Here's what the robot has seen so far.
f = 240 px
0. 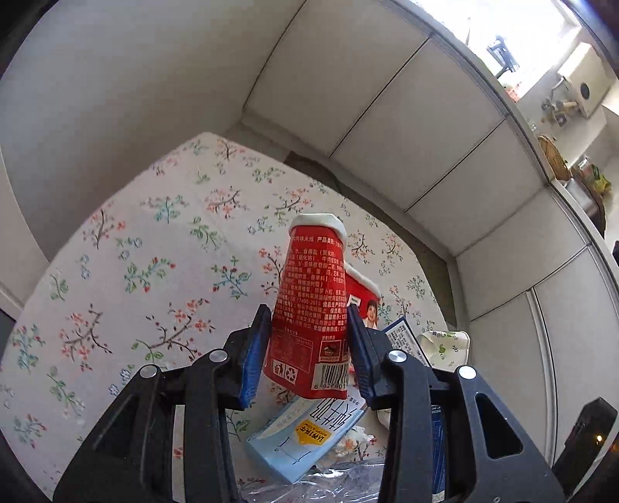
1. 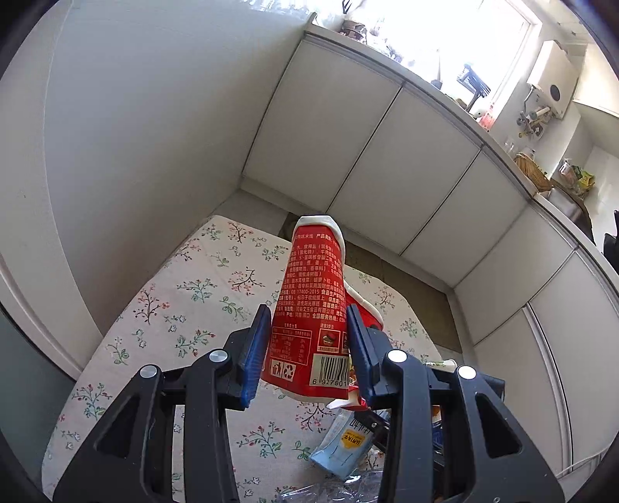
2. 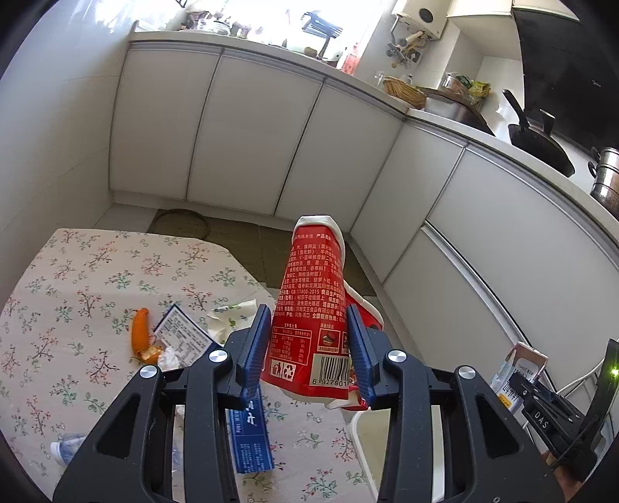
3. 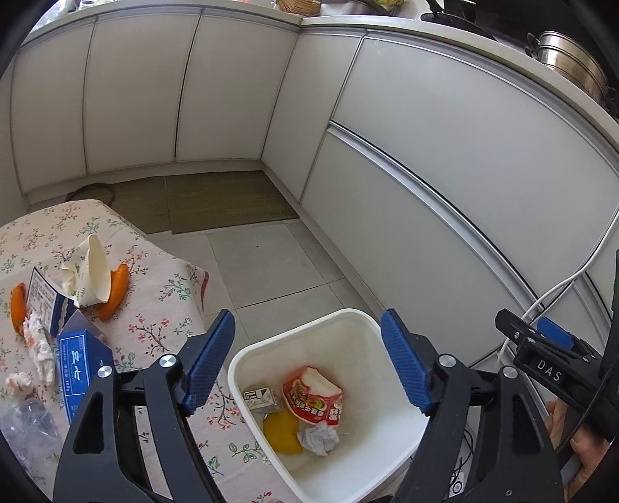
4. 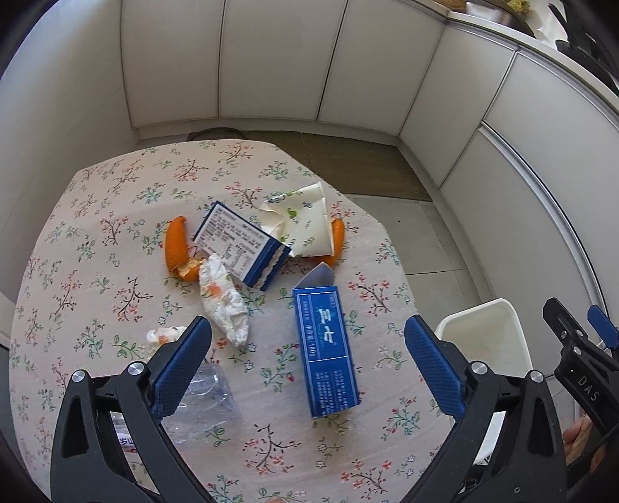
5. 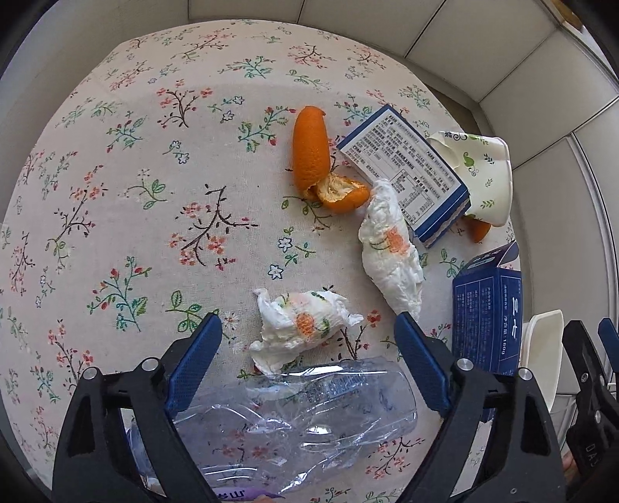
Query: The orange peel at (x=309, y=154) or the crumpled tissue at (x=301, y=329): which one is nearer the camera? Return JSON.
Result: {"answer": "crumpled tissue"}
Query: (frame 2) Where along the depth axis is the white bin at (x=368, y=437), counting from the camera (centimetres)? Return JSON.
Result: {"answer_cm": 28.2}
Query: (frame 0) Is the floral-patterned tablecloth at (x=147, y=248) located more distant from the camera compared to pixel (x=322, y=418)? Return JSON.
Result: {"answer": true}
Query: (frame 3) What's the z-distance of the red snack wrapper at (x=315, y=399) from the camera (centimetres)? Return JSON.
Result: {"answer_cm": 38.5}
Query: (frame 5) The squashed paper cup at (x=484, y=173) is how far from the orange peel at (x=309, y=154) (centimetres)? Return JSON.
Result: {"answer_cm": 15.6}
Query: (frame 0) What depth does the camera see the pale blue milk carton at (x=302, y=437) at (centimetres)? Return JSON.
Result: {"answer_cm": 14.4}
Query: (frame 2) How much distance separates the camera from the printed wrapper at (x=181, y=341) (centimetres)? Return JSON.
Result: {"answer_cm": 27.6}
